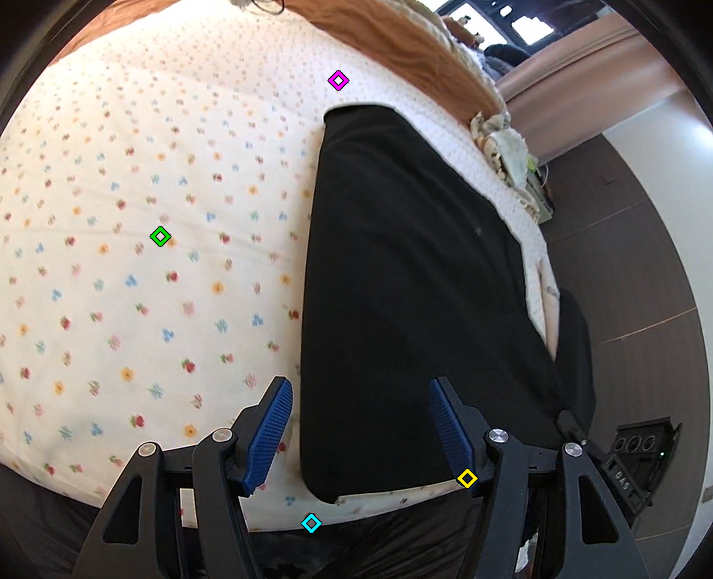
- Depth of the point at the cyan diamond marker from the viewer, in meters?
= 0.149
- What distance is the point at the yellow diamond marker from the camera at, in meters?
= 0.064
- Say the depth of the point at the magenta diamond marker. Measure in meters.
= 0.348
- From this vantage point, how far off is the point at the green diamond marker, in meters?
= 0.139
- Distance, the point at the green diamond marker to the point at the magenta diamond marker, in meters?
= 0.418
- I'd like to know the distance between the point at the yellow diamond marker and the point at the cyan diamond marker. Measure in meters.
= 0.148
